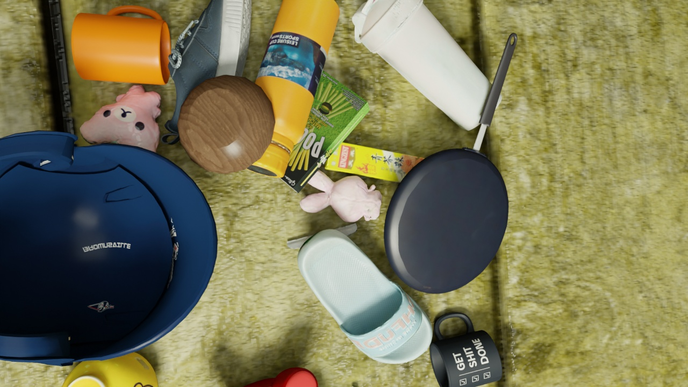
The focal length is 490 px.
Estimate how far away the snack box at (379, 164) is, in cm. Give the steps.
Edges: (324, 167), (423, 158)
Actual size across the view ≈ 13.7 cm
Apparent size = √((423 − 324)² + (167 − 158)²) = 99 px
Distance from the camera = focal length × actual size ÷ apparent size = 490 × 13.7 ÷ 99 = 67.8 cm
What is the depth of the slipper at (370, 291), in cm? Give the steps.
Edges: (304, 242), (419, 356)
Actual size across the view ≈ 21.4 cm
Apparent size = √((419 − 304)² + (356 − 242)²) = 162 px
Distance from the camera = focal length × actual size ÷ apparent size = 490 × 21.4 ÷ 162 = 64.7 cm
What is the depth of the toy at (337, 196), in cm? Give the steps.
Edges: (308, 183), (381, 201)
Actual size across the view ≈ 10.3 cm
Apparent size = √((381 − 308)² + (201 − 183)²) = 75 px
Distance from the camera = focal length × actual size ÷ apparent size = 490 × 10.3 ÷ 75 = 67.3 cm
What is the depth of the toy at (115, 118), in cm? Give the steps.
Edges: (79, 129), (159, 129)
Actual size across the view ≈ 10.0 cm
Apparent size = 159 − 79 = 80 px
Distance from the camera = focal length × actual size ÷ apparent size = 490 × 10.0 ÷ 80 = 61.2 cm
